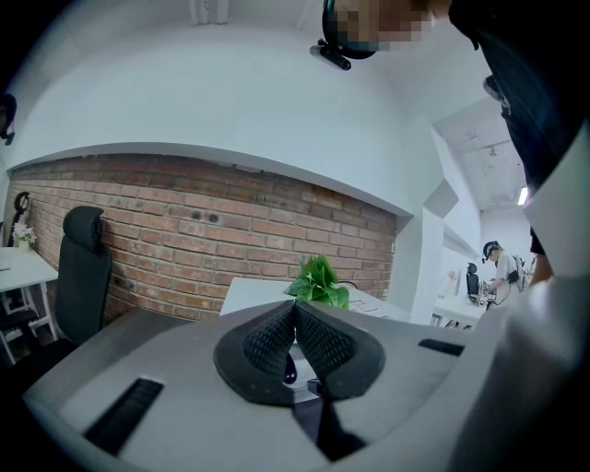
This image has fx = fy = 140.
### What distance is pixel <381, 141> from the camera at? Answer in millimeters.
about 637 millimeters

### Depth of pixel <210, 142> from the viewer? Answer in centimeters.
about 37.5 centimeters

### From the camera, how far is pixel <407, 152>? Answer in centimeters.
about 74.3 centimeters

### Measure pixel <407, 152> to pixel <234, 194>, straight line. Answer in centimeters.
about 114.4 centimeters

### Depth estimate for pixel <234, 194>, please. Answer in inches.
about 20.6 inches

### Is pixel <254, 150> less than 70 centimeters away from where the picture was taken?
yes

